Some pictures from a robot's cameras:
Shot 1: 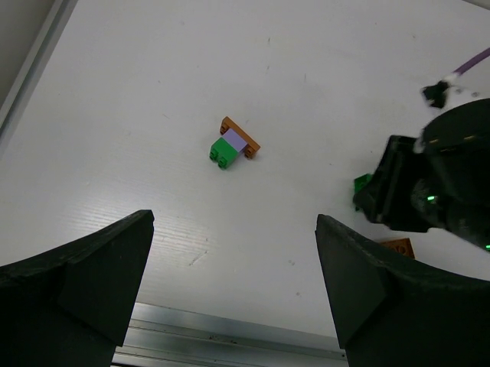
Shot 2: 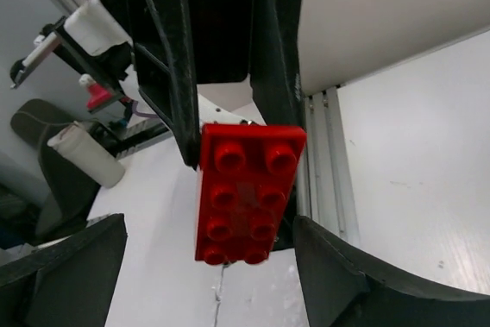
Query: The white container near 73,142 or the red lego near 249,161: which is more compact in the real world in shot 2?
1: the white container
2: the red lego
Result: 2
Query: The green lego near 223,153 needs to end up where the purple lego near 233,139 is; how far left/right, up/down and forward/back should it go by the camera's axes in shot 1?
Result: right 0.5 inches / up 0.8 inches / forward 0.3 inches
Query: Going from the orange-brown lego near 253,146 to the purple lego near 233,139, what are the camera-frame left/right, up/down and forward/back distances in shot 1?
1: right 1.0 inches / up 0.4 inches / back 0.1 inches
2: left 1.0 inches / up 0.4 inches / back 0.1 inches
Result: 2
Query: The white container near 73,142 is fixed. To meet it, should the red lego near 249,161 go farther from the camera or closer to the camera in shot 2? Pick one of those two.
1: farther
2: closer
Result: 1
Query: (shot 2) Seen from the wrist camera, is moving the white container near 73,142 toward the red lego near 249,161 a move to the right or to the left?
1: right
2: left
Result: 1
